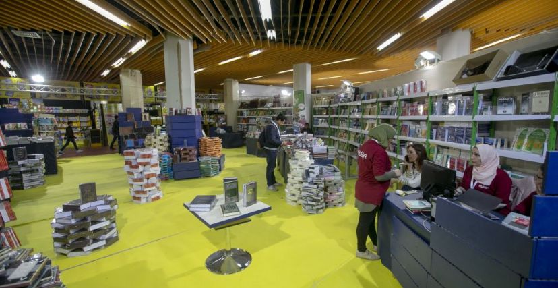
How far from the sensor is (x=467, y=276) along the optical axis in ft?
5.99

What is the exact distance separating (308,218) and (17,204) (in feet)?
20.3

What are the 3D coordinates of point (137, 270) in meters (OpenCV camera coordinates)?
(-1.70, 1.53, 3.12)

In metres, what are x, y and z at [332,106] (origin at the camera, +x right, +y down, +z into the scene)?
(2.09, -1.44, 10.11)

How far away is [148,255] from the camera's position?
3.45 m

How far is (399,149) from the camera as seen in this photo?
568 cm

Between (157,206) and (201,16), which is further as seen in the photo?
(201,16)

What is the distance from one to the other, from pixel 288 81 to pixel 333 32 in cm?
1083

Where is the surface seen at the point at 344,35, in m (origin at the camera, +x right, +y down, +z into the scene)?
(2.04, -3.37, 8.05)

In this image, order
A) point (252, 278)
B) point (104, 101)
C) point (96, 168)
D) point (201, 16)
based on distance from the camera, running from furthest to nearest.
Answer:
point (104, 101) > point (96, 168) > point (201, 16) > point (252, 278)

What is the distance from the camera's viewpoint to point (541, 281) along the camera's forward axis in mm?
1412

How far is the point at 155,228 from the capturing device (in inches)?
167

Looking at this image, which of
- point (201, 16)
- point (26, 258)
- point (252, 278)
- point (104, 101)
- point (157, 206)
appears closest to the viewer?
point (26, 258)

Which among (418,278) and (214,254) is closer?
(418,278)

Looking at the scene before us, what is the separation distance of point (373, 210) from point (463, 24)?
7047mm

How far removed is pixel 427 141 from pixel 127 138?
9.63 m

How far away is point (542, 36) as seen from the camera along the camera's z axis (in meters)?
3.09

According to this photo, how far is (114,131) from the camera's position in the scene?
13.4 m

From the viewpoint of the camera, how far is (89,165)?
32.1ft

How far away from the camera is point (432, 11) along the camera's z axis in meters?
6.06

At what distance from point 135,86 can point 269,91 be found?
36.0ft

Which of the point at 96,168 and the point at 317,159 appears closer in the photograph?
the point at 317,159

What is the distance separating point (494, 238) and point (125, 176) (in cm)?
876
